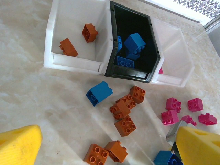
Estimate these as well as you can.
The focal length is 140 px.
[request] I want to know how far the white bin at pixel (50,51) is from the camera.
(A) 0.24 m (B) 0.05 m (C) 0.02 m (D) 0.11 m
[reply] A
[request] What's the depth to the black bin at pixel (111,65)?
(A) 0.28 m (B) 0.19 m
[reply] A
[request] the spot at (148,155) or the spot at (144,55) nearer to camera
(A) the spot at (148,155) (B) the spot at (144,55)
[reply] A
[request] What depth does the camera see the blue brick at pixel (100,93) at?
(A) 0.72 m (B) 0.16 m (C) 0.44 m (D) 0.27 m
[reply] D
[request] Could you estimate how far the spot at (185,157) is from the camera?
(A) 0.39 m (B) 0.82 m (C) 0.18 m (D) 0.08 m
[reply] D
